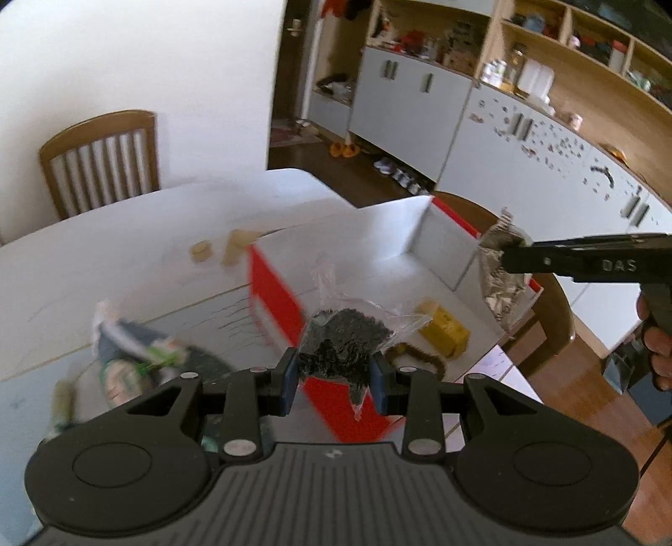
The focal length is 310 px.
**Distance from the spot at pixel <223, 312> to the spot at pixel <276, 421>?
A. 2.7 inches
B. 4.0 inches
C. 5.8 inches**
C. 5.8 inches

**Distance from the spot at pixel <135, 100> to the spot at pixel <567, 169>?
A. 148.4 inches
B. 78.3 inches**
B. 78.3 inches

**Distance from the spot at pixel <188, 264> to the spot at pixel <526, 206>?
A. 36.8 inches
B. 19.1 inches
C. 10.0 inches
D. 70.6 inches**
D. 70.6 inches

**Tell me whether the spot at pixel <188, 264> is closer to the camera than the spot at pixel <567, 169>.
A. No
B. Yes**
B. Yes

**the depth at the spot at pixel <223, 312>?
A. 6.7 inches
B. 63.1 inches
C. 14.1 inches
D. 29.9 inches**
C. 14.1 inches

